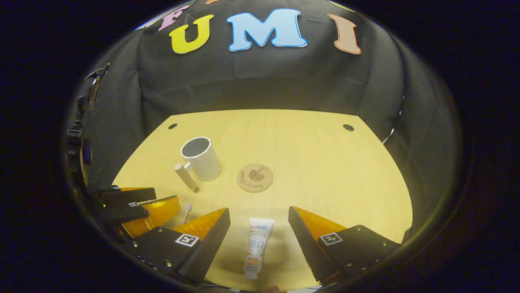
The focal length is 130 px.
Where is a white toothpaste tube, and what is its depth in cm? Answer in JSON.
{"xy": [261, 225], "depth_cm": 21.2}
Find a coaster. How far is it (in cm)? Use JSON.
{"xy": [255, 174], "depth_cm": 32.2}
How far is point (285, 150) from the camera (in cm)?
39.9
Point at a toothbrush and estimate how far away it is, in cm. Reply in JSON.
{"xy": [188, 206], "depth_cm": 24.1}
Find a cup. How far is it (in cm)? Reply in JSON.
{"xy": [199, 147], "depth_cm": 30.6}
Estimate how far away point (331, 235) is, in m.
0.065
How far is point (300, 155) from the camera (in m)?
0.378
